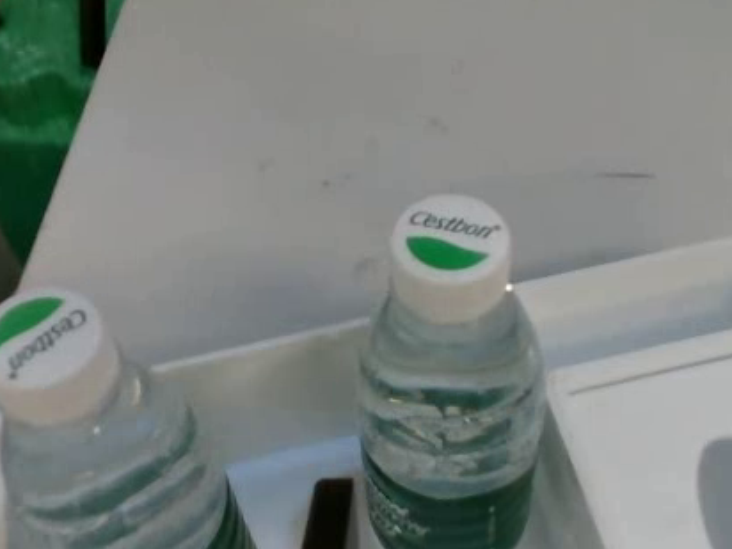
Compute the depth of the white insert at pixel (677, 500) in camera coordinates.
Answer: Around 34.7 cm.
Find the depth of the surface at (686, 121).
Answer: Around 56.3 cm.
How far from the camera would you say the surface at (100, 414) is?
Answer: Around 27.5 cm.
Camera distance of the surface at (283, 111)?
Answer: Around 59.3 cm.
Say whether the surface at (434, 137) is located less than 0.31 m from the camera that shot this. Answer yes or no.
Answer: No.
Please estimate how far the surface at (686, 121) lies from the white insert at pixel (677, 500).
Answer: Around 27.3 cm.
